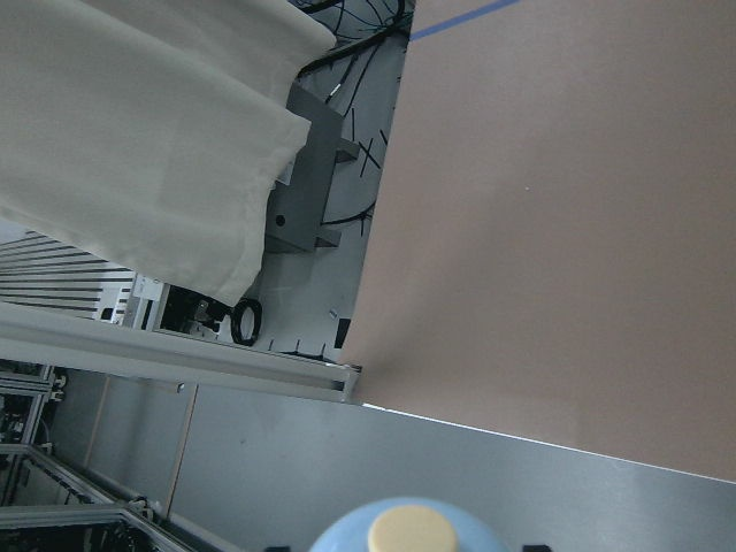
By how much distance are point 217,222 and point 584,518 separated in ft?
3.24

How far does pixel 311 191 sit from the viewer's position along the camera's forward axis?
1573 mm

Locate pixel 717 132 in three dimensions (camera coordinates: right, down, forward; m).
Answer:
(0.238, -0.099, 0.363)

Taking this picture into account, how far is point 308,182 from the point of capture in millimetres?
1561

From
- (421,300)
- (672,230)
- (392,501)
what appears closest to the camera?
(392,501)

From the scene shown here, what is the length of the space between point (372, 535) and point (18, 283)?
1581 mm

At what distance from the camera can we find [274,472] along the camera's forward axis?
1788mm

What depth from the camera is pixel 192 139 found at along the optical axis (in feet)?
3.39

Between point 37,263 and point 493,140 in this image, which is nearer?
point 493,140

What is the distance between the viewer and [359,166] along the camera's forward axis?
1.72 m

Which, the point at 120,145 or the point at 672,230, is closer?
the point at 672,230

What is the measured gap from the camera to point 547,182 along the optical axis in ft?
1.44

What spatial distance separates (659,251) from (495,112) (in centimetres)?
20.2

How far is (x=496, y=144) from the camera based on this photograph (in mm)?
482

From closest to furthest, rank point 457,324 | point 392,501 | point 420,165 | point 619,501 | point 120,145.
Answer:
point 392,501
point 457,324
point 420,165
point 120,145
point 619,501

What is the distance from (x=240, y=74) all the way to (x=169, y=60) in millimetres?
224

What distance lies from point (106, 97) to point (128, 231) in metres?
0.23

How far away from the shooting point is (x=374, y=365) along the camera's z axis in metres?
0.50

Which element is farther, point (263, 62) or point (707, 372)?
point (263, 62)

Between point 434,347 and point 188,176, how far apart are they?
0.75 meters

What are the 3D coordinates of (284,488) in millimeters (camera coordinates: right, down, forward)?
(-272, 684, 1738)

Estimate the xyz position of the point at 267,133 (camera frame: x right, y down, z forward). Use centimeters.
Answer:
(-20.8, -29.8, 110.5)

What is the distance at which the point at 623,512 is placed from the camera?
3.569 ft
